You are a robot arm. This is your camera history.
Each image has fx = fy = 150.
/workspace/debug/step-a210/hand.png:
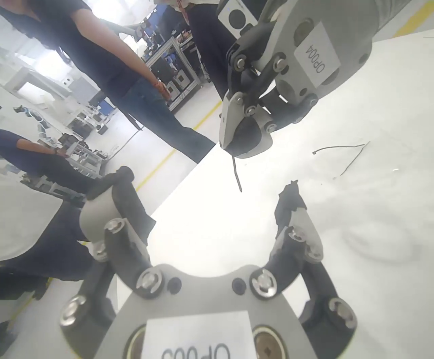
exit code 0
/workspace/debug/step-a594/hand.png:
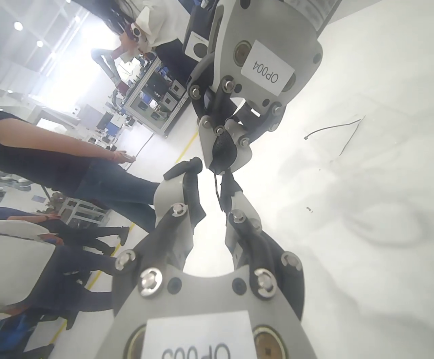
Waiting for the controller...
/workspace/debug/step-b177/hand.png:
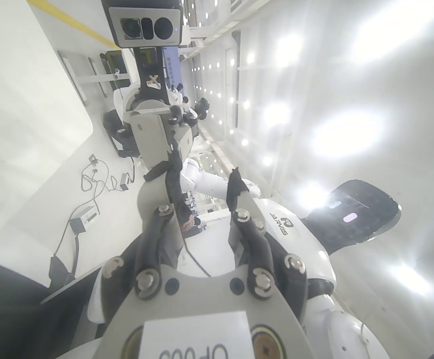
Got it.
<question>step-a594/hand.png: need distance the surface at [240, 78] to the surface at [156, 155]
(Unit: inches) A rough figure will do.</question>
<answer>126</answer>
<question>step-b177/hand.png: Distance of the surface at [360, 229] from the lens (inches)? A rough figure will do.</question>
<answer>17</answer>
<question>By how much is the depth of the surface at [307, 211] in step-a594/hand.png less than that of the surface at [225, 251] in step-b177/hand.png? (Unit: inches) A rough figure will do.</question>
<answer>6</answer>
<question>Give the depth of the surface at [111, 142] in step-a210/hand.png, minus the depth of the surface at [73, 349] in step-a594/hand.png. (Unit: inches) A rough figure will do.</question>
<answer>105</answer>
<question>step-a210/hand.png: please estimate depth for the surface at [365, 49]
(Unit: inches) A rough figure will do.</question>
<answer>4</answer>
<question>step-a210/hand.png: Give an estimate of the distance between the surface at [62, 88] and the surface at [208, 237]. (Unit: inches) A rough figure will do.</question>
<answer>269</answer>
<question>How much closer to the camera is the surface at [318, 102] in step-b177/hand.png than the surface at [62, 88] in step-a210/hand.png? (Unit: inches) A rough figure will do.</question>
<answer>45</answer>
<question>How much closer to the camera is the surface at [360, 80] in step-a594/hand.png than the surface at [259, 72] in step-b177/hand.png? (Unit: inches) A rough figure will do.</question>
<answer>180</answer>
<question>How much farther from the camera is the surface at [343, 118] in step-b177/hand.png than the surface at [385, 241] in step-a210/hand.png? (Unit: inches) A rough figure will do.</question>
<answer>115</answer>
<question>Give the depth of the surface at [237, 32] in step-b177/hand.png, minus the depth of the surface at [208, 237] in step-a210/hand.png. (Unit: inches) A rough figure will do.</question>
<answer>199</answer>
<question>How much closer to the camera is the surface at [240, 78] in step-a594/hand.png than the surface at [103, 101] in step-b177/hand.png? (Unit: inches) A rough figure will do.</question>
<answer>83</answer>
